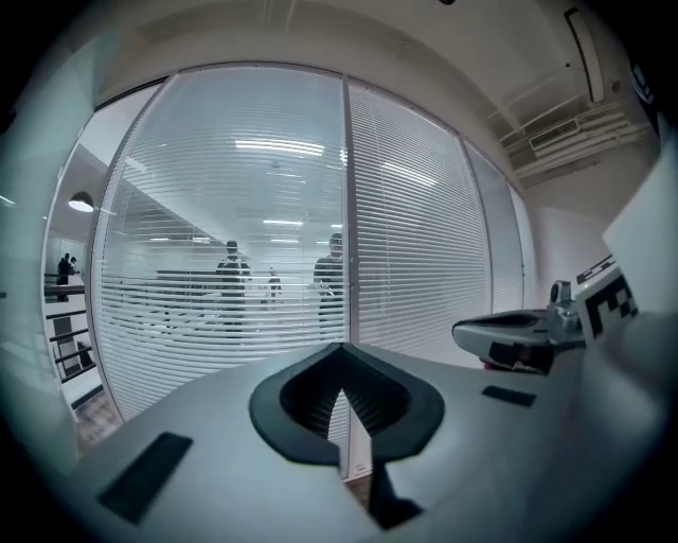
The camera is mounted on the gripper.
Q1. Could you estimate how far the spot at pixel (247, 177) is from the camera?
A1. About 45.3 cm

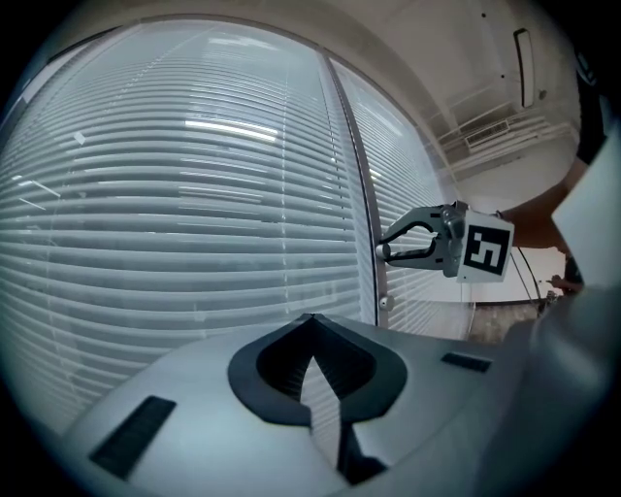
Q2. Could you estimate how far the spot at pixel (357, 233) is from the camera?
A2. About 26.2 cm

